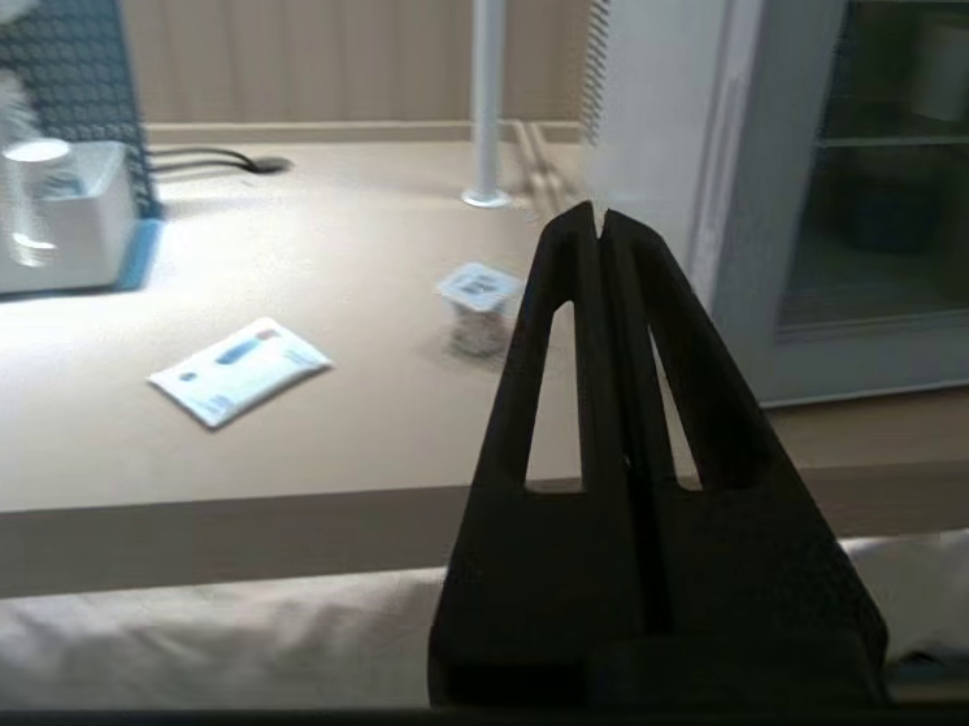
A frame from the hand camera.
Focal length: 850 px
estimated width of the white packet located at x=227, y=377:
11.7 cm
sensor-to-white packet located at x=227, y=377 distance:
73.1 cm
